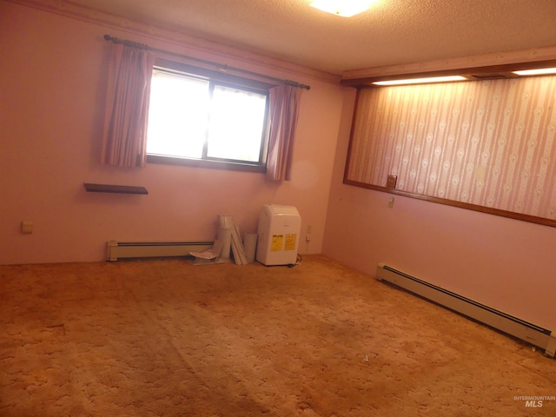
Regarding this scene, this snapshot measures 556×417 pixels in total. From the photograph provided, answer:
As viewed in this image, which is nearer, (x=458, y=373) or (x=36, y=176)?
(x=458, y=373)

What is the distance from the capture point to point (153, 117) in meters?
4.19

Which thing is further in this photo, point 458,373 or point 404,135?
point 404,135

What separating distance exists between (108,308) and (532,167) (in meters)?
3.70

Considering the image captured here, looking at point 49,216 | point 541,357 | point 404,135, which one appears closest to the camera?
point 541,357

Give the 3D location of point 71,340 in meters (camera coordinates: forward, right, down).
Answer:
(2.46, -1.30, 0.84)

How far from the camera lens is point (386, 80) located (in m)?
4.38

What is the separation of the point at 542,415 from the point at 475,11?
259cm

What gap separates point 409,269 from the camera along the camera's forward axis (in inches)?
171

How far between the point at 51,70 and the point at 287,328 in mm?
3128

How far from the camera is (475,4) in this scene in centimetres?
252

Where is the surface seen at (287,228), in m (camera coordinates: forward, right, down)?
(4.64, 0.12, 0.23)

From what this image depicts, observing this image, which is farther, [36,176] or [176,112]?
[176,112]

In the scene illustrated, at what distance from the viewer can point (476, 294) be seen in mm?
3725

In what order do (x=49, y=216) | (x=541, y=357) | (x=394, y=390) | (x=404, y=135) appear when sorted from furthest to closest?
(x=404, y=135), (x=49, y=216), (x=541, y=357), (x=394, y=390)

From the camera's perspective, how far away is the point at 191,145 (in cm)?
443

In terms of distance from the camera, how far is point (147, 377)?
2.19 meters

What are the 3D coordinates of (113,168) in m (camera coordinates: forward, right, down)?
(3.95, -1.67, -0.41)

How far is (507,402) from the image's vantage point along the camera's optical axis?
2.41 meters

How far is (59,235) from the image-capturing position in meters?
3.80

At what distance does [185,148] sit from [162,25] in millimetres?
1260

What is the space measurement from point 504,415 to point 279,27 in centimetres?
336

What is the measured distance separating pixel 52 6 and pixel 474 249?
14.7 feet
